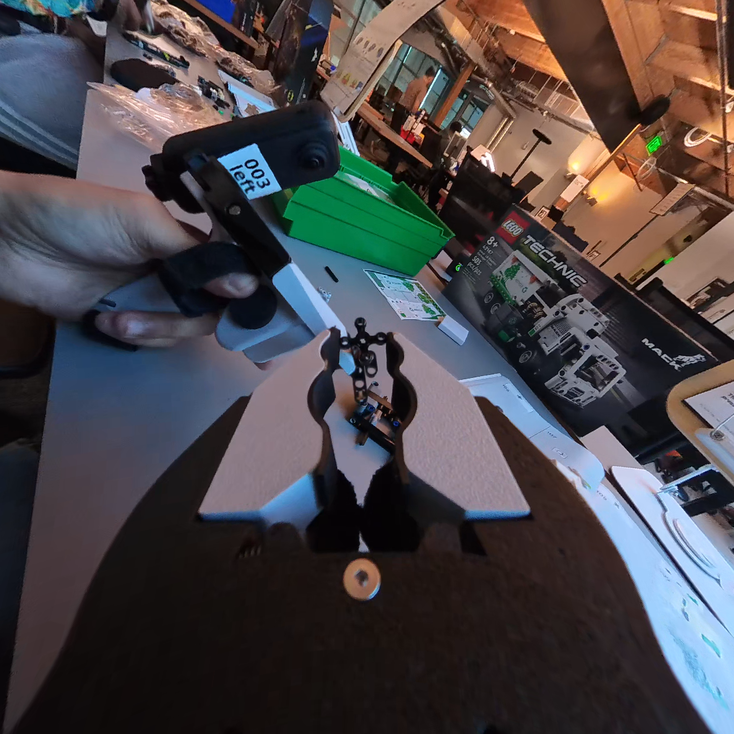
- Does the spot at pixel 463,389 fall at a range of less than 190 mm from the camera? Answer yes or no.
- yes
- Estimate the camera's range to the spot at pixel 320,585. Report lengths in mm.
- 49 mm
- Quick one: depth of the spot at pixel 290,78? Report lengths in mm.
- 1070 mm
